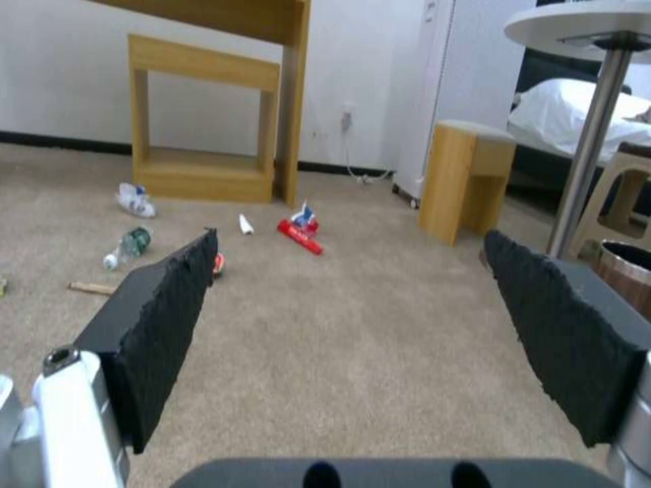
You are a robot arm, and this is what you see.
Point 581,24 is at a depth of 101.5 cm.
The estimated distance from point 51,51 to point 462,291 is 208.7 cm.
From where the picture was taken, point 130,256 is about 95.0 cm away.
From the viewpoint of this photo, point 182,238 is 112.0 cm away.
